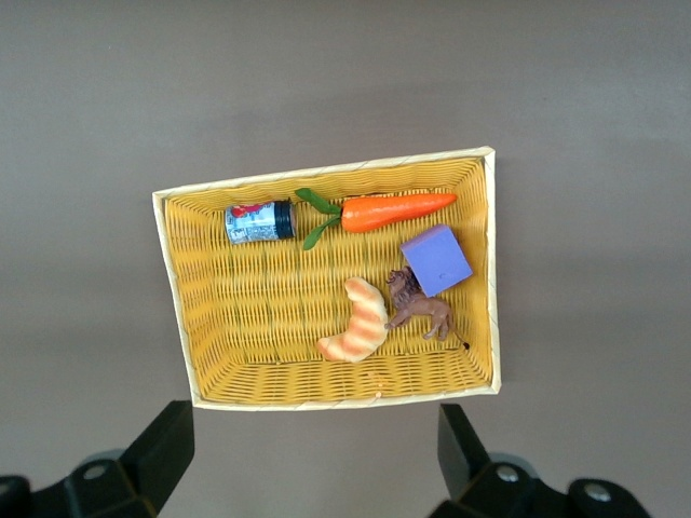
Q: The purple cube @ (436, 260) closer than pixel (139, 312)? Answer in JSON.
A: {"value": true}
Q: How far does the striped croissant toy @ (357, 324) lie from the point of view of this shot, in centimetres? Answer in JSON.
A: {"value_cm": 53.2}
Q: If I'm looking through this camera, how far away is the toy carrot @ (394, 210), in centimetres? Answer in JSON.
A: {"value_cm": 50.1}
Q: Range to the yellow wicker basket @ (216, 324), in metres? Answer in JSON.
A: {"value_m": 0.569}
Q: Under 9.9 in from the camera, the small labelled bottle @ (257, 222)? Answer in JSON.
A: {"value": false}
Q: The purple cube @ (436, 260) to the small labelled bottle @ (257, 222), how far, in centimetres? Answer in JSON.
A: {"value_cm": 21.5}
